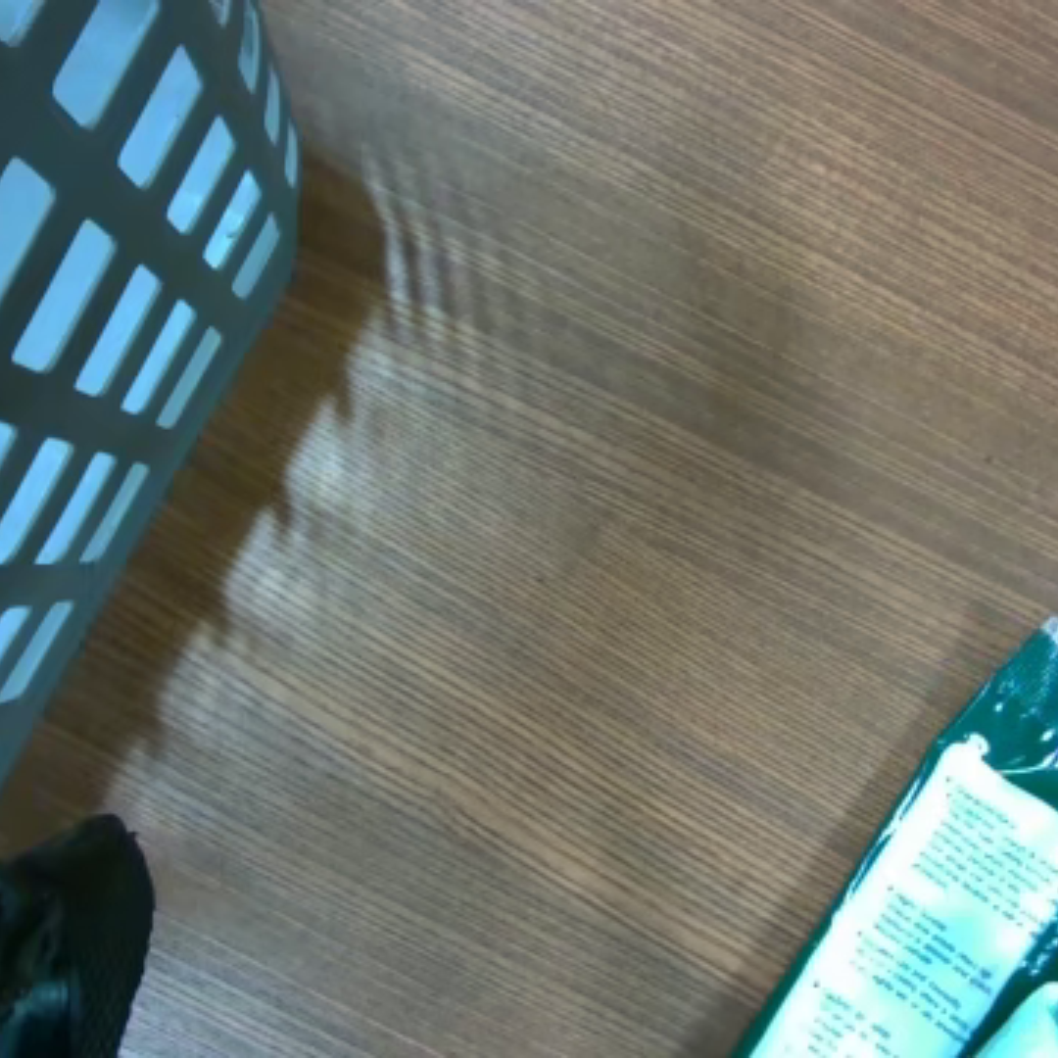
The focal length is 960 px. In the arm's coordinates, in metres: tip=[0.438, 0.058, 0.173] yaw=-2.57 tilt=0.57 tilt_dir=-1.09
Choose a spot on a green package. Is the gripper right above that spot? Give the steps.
Green package: at (974, 956)
Spot straight below the gripper: (600, 719)
Offset right in the picture ≈ 0.107 m
Offset up in the picture ≈ -0.064 m
Picture right, in the arm's axes = (cos(yaw), sin(yaw)) = (cos(-2.57), sin(-2.57)) = (-0.841, -0.541)
Picture up, in the arm's axes = (-sin(yaw), cos(yaw)) = (0.541, -0.841)
Move = offset right * picture right + offset up * picture up = 0.107 * (-0.841, -0.541) + (-0.064) * (0.541, -0.841) = (-0.125, -0.004) m
Target = tip + move = (0.438, 0.058) + (-0.125, -0.004) = (0.313, 0.054) m
Length of the move = sqrt((-0.125)^2 + (-0.004)^2) = 0.125 m
Lined up (within 0.02 m)? 0.125 >= 0.02, so no
